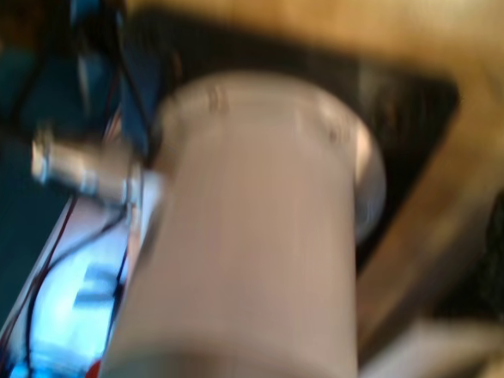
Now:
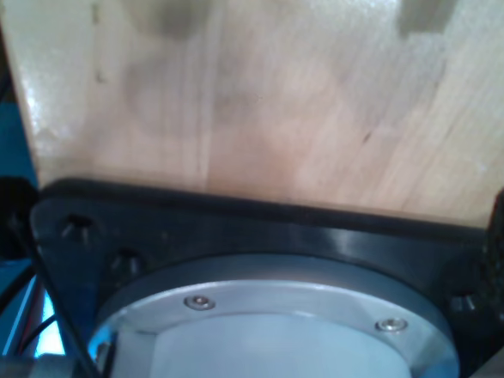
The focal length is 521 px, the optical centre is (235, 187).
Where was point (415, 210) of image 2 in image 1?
[358, 43]
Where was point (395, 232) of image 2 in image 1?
[343, 56]
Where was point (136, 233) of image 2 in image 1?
[184, 45]
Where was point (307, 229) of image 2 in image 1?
[289, 49]
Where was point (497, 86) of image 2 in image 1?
out of view
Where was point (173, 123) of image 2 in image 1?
out of view
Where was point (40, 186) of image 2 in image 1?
[129, 8]
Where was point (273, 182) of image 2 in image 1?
[271, 14]
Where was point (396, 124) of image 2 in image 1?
out of view
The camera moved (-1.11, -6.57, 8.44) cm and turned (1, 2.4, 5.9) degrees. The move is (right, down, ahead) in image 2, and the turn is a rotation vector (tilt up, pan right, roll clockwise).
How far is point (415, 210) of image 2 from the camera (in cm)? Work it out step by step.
Same point in image 1: (358, 43)
Lens distortion: small
Corrected for the turn = (358, 43) rotated by (-1, -2.4, -5.9) degrees = (320, 43)
Disparity in y = 43 − 210 = -167 px
Pixels from centre = 43 − 187 = -144 px
Depth = (focal length × move down − pixels from centre × move ahead) ÷ disparity = (521 × (-6.57) − (-144) × 8.44) ÷ (-167) = (-3422.97 − (-1215.36)) ÷ (-167) = -2207.61 ÷ (-167) = 13.2 cm
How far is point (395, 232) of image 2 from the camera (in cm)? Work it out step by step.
Same point in image 1: (343, 56)
Lens distortion: small
Corrected for the turn = (343, 56) rotated by (-1, -2.4, -5.9) degrees = (307, 57)
Disparity in y = 57 − 232 = -175 px
Pixels from centre = 57 − 187 = -130 px
Depth = (focal length × move down − pixels from centre × move ahead) ÷ disparity = (521 × (-6.57) − (-130) × 8.44) ÷ (-175) = (-3422.97 − (-1097.2)) ÷ (-175) = -2325.77 ÷ (-175) = 13.3 cm
